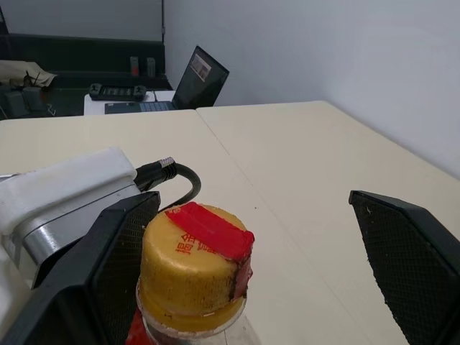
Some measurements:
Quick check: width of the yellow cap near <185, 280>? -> 3.1 centimetres.
